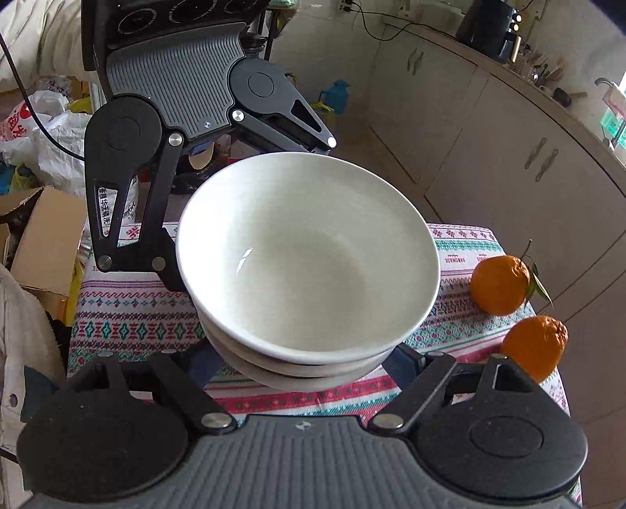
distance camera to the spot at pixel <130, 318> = 235 mm
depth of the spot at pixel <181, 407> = 61 mm
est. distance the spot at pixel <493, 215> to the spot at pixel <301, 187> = 1084 mm
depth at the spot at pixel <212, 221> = 121 mm
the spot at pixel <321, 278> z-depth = 145 mm
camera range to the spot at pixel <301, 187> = 146 mm
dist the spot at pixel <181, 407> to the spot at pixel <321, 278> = 97 mm
